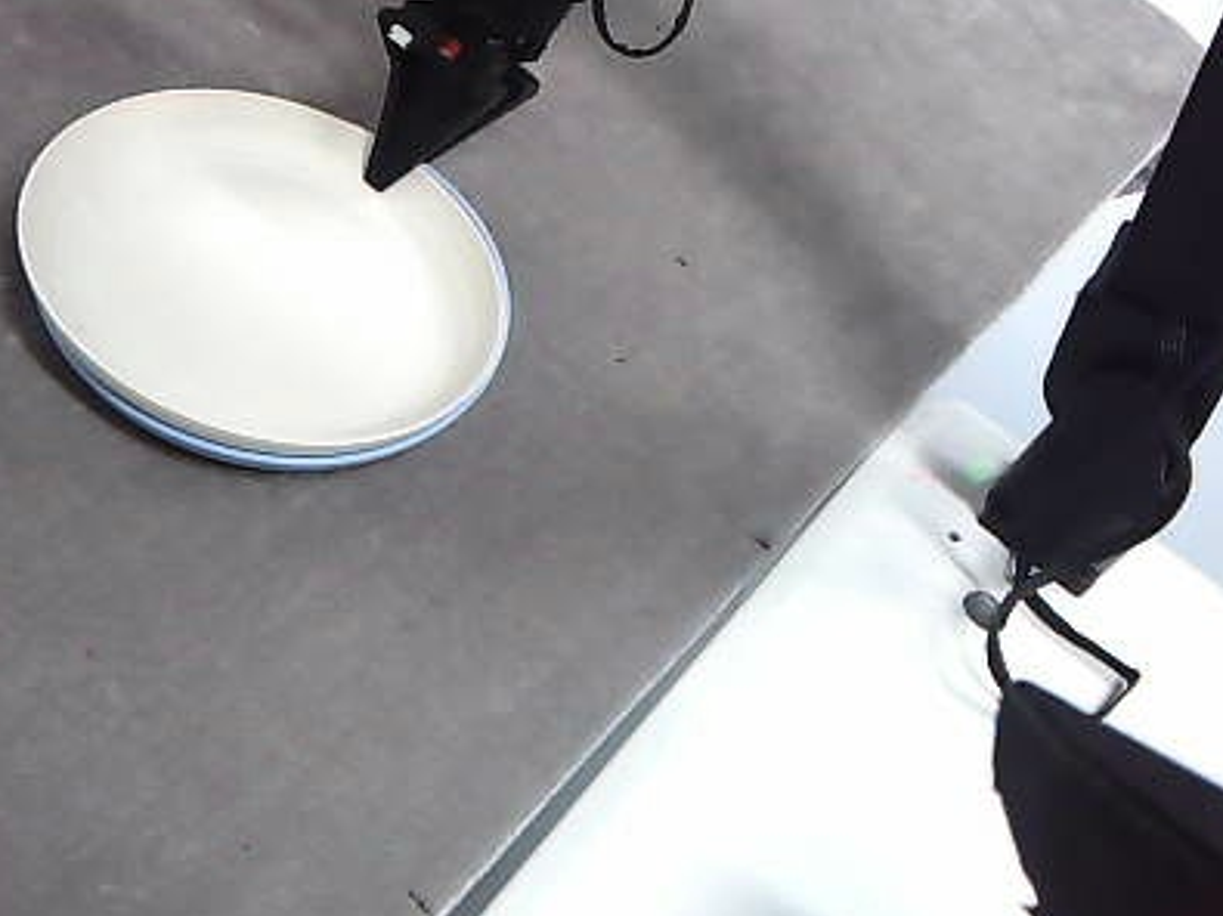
[request] Quick one: is the white plate under 0.11 metres wide? Answer in JSON.
[reply] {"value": false}
[request] Out of the white plate and the black arm segment, which one is the farther away? Answer in JSON.
[reply] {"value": "white plate"}
[request] What's the distance between the white plate @ x=258, y=249 and the black arm segment @ x=1202, y=205 (m)? Roughly is fine. Answer in JSON.
[reply] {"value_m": 0.37}
